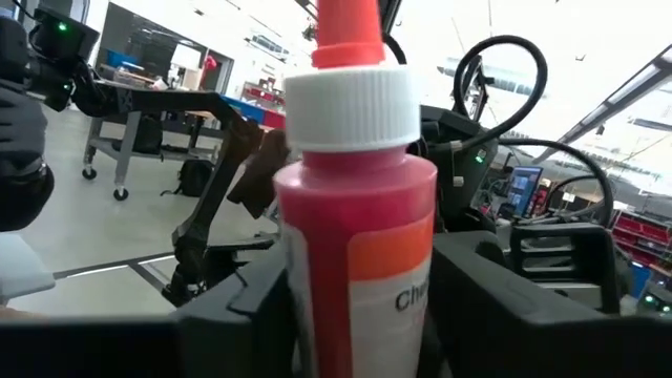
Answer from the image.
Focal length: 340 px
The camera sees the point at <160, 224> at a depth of 305.7 cm.
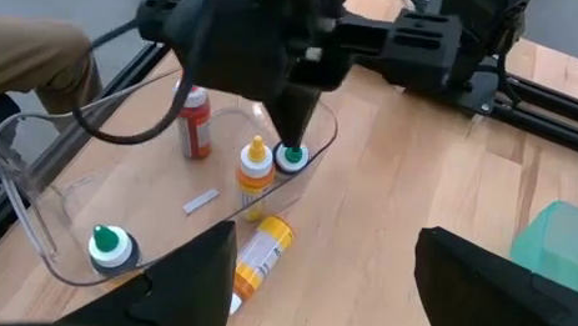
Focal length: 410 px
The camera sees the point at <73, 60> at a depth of 92.3 cm.
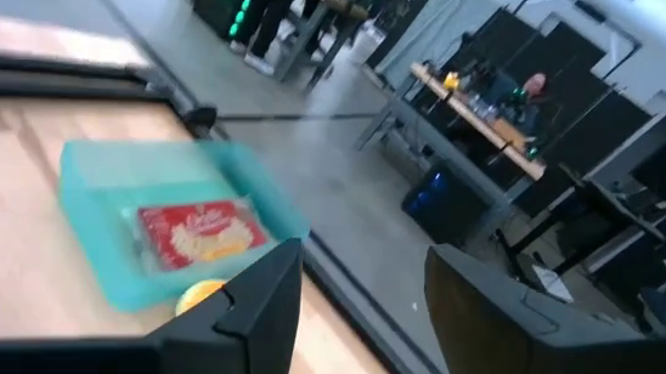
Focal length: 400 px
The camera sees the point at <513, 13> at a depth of 385.2 cm.
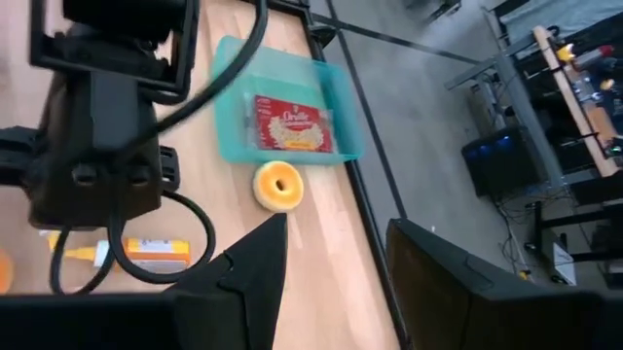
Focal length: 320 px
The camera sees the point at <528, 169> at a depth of 256.8 cm.
